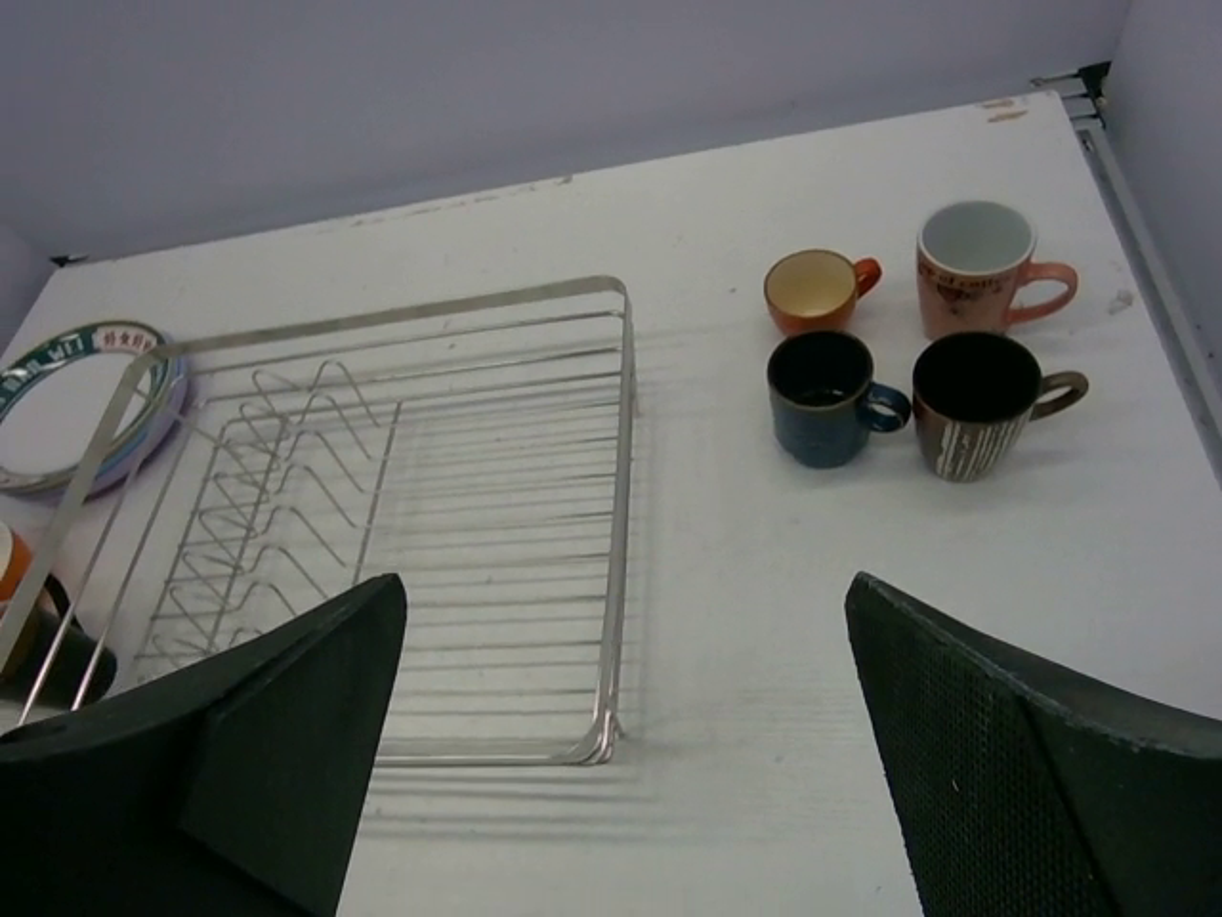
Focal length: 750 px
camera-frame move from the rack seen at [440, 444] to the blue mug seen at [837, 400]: 0.286 meters right, 0.024 meters up and 0.116 meters back
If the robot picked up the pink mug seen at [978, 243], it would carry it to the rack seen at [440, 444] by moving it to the left in the frame.
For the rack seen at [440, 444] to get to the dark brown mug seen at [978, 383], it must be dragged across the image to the right.
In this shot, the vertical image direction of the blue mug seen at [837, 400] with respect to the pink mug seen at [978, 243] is down.
